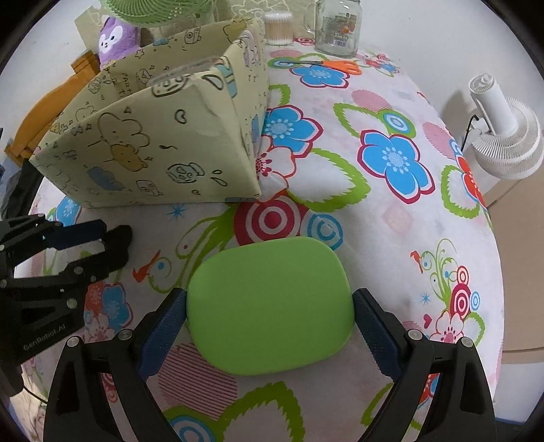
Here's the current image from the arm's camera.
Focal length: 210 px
- Please identify which of the flat green rounded case at 268,303 and point 443,164 is nearest the camera.
= flat green rounded case at 268,303
- For my depth test, please say which of point 144,124 and point 340,341 is the farther object.
= point 340,341
- What is the Euclidean distance between the flat green rounded case at 268,303 and point 338,340 (centimetres)? Round it. Number only.
= 4
